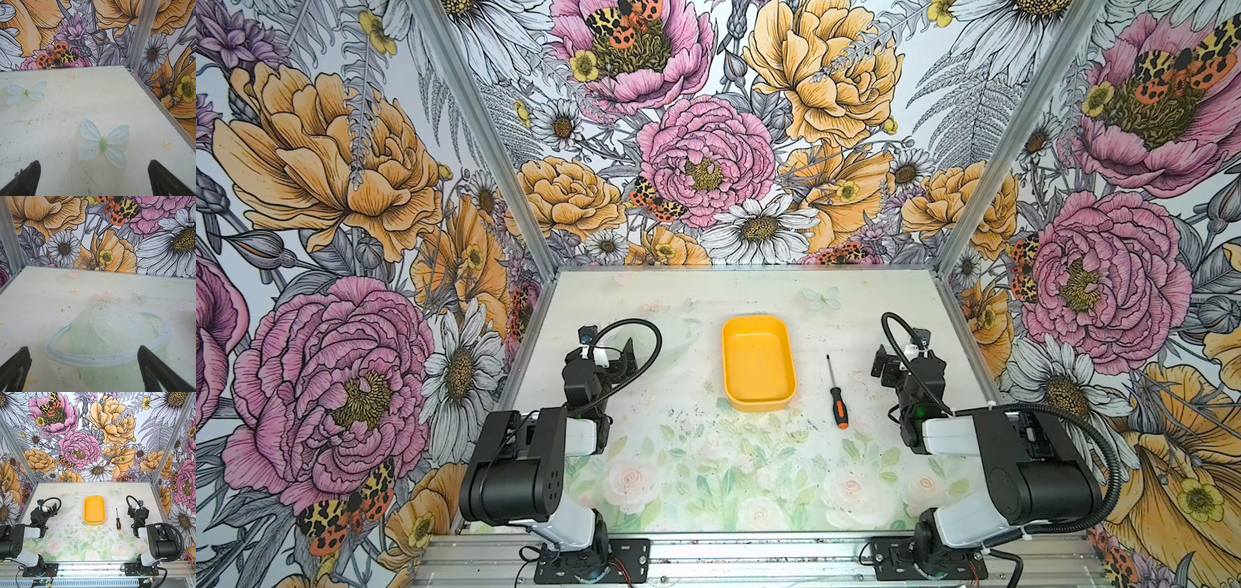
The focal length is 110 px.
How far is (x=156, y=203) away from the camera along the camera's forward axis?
1.144ft

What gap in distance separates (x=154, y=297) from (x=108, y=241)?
236mm

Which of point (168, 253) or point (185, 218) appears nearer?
point (185, 218)

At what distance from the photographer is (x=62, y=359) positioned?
18.9 cm

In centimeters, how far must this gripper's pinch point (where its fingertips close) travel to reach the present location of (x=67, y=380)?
11.3

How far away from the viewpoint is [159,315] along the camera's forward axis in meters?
0.30

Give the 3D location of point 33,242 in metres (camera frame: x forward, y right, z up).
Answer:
(0.387, -0.246, 0.183)

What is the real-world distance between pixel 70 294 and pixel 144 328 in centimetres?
20.5

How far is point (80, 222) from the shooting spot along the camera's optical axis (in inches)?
14.26

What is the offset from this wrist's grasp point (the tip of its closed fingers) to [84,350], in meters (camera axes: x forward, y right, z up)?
(0.112, -0.014, -0.049)

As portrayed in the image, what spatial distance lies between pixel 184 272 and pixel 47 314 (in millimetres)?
543

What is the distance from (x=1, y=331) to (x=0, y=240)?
1.010 feet

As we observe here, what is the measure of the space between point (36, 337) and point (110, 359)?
14.7cm

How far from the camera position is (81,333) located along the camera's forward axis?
230mm

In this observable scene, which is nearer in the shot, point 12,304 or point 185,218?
point 12,304

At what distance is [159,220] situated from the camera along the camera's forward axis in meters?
0.38

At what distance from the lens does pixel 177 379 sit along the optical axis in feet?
0.22

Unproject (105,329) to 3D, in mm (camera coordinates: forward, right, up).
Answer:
(246, 14, -72)

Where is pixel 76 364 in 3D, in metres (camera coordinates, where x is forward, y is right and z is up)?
(0.188, -0.038, -0.112)

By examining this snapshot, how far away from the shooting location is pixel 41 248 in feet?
1.31

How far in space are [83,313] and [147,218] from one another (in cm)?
34.9

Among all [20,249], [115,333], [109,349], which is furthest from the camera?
[20,249]

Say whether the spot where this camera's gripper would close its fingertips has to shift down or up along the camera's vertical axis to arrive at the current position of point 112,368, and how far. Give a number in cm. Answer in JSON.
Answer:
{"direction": "down", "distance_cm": 6.9}

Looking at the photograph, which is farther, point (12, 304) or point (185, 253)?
point (185, 253)

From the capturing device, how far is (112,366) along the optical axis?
0.20 metres

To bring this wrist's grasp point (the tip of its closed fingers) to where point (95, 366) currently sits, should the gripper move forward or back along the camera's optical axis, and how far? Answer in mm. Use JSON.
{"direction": "forward", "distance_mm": 96}

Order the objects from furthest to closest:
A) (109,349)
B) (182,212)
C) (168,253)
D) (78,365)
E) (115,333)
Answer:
1. (168,253)
2. (182,212)
3. (115,333)
4. (109,349)
5. (78,365)
